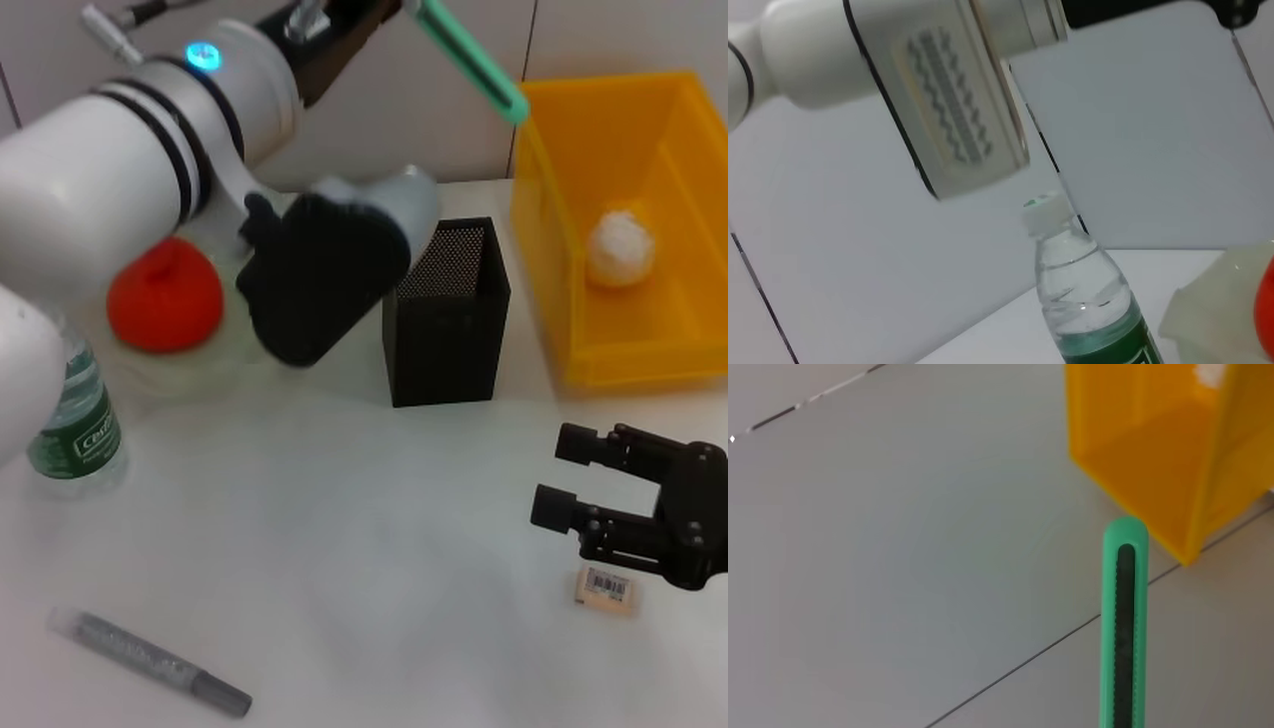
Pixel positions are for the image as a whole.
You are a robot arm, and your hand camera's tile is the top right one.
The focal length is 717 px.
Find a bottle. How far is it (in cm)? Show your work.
Position in the image: (1105, 337)
Edge pixels: (1047, 325), (1129, 289)
Span in the image = √((1129 − 1047)² + (325 − 289)²) = 90 px
Actual span ≈ 5.8 cm
Depth = focal length × actual span ÷ span in the image = 717 × 5.8 ÷ 90 = 46.2 cm
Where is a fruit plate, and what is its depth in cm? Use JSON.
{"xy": [1206, 313], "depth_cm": 53.6}
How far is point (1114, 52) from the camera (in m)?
0.80
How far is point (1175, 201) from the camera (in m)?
0.82
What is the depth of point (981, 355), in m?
0.80
